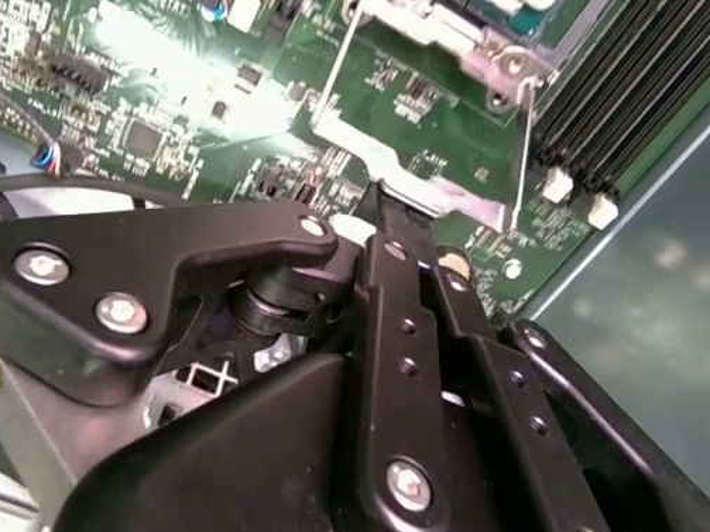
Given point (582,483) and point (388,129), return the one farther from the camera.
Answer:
point (388,129)
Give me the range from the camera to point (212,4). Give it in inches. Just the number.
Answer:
6.2
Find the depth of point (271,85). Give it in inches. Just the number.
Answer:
7.3
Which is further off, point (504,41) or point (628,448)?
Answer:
point (504,41)
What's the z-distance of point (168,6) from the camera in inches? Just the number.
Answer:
6.8
